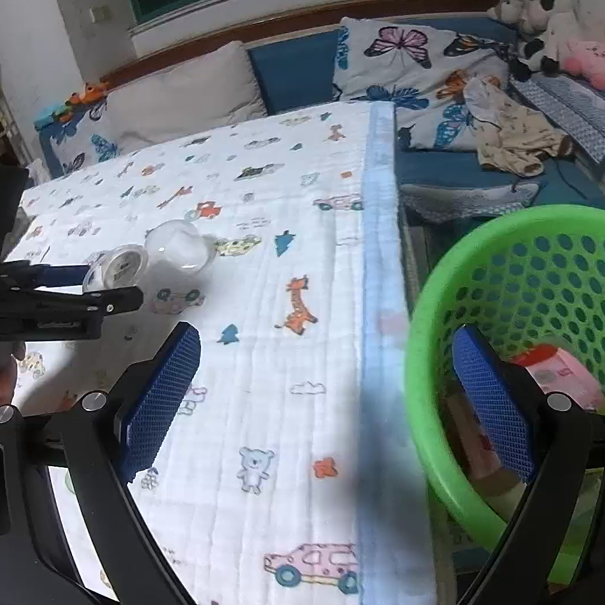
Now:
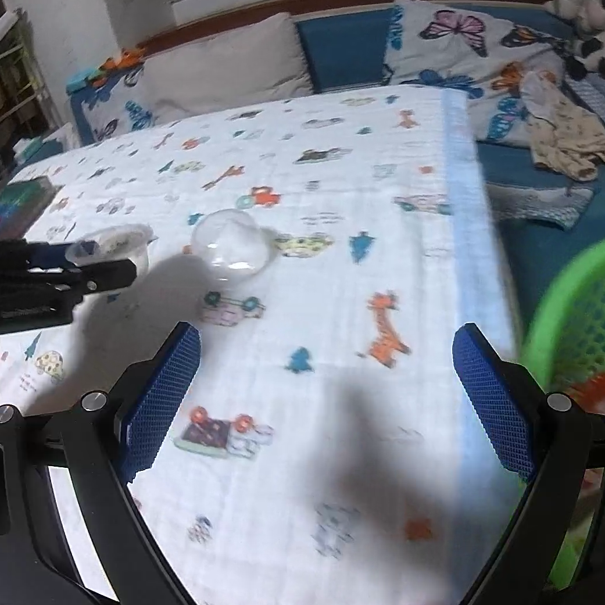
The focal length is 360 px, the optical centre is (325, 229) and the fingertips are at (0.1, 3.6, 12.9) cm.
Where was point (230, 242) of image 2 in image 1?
[177, 247]
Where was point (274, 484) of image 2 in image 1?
[207, 435]
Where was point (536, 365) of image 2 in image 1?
[419, 324]
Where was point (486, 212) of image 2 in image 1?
[395, 205]
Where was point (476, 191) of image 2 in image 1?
[388, 188]
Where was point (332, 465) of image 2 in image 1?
[253, 416]
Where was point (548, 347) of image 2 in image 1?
[434, 309]
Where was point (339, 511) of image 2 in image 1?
[258, 454]
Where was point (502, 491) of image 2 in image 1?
[398, 433]
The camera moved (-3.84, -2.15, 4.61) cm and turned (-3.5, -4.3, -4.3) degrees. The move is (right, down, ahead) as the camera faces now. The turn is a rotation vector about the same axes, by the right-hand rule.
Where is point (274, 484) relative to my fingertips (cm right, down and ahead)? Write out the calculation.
In image 1: (207, 435)
Lens distortion: too large to triangulate
Estimated depth ~ 14.2 cm
Right of the camera ~ -2.5 cm
Down from the camera ~ 12.5 cm
Offset = (right, down, depth) - fingertips = (-2.5, 12.5, 14.2) - (0.1, 3.6, 12.9) = (-2.6, 8.9, 1.3) cm
If I closed now, would that point be between the fingertips? no
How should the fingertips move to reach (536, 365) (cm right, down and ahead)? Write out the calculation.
In image 1: (419, 324)
Lens distortion: too large to triangulate
Estimated depth ~ 14.3 cm
Right of the camera ~ 10.2 cm
Down from the camera ~ 6.6 cm
Offset = (right, down, depth) - fingertips = (10.2, 6.6, 14.3) - (0.1, 3.6, 12.9) = (10.1, 3.0, 1.4) cm
If I closed now, would that point be between the fingertips? no
